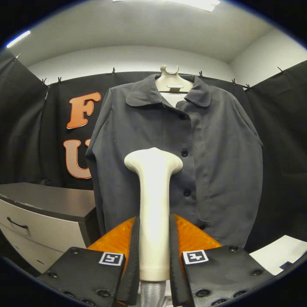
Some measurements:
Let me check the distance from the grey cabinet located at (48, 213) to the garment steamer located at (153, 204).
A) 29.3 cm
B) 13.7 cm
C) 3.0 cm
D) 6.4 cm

A)

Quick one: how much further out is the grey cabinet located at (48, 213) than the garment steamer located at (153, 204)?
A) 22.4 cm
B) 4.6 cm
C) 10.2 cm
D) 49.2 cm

C)

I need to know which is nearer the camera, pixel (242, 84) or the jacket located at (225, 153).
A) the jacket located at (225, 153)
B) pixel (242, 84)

A)

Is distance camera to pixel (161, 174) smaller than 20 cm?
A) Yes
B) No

A)

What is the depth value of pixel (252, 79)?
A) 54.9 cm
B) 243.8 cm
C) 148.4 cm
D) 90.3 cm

C)

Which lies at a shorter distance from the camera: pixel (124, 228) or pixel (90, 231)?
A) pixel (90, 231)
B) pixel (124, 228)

B)

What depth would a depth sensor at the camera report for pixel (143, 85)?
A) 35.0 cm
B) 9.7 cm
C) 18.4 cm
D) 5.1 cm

A)

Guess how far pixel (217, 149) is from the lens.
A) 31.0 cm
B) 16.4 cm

A)

